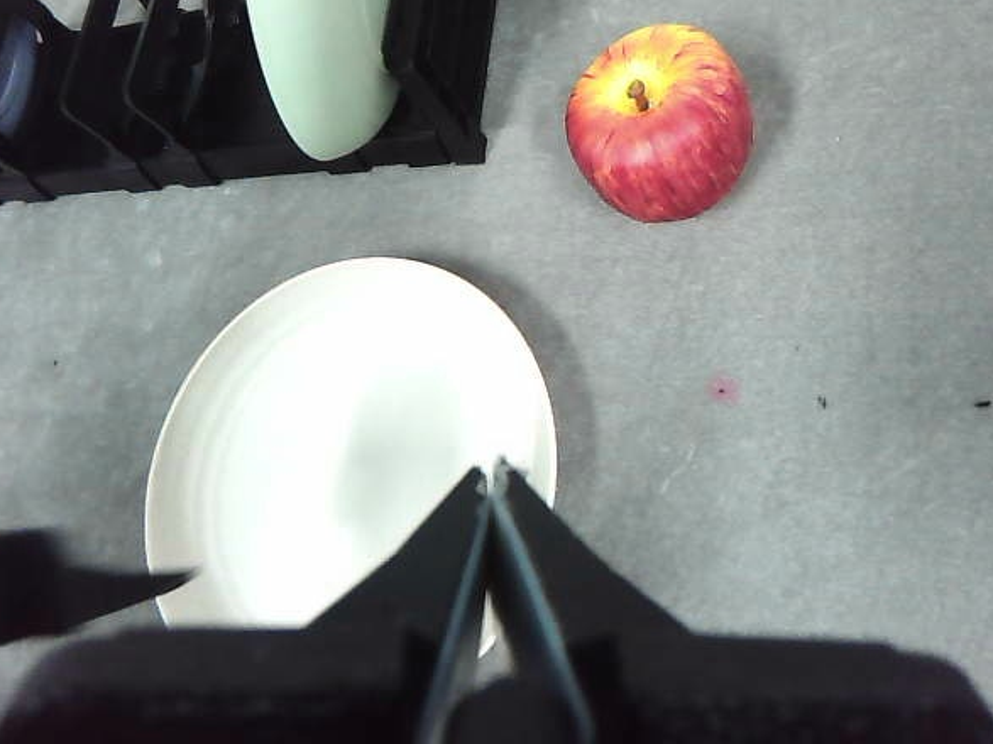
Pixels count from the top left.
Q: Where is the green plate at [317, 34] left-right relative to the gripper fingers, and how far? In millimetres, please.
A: left by 64 mm
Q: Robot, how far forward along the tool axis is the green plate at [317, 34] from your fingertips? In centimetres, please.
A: 17.6 cm
